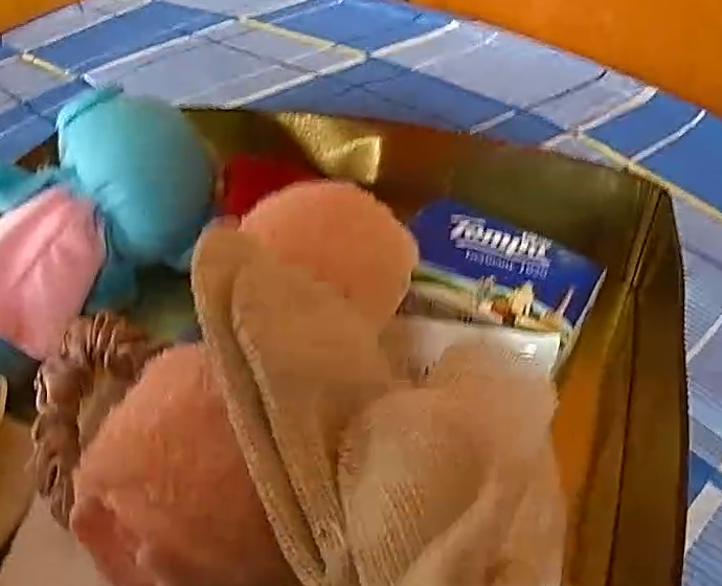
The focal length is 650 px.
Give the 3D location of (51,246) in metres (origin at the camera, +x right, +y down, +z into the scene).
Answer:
(-0.113, -0.023, 0.219)

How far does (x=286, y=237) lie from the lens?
0.568ft

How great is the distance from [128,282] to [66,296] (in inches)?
1.24

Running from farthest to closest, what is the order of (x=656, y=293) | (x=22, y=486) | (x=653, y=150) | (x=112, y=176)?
(x=653, y=150), (x=112, y=176), (x=656, y=293), (x=22, y=486)

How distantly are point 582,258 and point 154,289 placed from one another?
6.52 inches

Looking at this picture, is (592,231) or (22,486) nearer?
(22,486)

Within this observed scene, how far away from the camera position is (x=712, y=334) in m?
0.232

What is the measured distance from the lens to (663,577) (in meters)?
0.110

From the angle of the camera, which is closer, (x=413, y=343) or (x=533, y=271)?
(x=413, y=343)

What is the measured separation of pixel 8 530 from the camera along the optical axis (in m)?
0.162

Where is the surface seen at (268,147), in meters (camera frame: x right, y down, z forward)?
(-0.042, -0.067, 0.285)

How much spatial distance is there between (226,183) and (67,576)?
16.4 cm

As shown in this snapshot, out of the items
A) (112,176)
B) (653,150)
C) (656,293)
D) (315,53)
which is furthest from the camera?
(315,53)

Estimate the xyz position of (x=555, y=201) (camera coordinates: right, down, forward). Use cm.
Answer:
(7.5, -3.9, 24.6)

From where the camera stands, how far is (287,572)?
0.375 ft

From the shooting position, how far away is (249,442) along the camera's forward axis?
110 millimetres

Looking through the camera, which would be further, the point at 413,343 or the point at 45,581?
the point at 413,343

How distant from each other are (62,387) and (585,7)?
473 millimetres

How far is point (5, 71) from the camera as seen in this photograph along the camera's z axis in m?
0.535

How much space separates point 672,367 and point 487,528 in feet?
0.298

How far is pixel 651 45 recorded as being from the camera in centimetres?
43.9

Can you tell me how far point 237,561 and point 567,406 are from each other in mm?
128

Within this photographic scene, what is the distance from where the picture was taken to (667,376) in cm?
15.9
